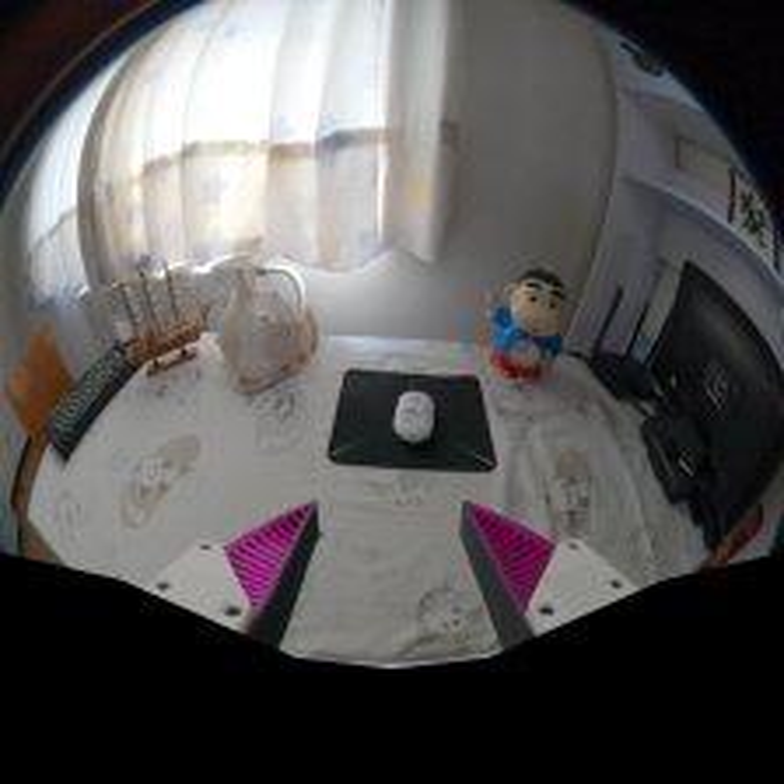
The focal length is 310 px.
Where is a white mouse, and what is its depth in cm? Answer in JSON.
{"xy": [414, 411], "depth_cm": 46.0}
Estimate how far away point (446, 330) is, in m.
0.926
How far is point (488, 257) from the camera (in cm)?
75.6
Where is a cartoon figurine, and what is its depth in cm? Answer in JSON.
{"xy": [530, 341], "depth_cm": 52.3}
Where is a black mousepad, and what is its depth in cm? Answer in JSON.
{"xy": [362, 435], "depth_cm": 45.6}
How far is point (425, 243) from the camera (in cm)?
65.0
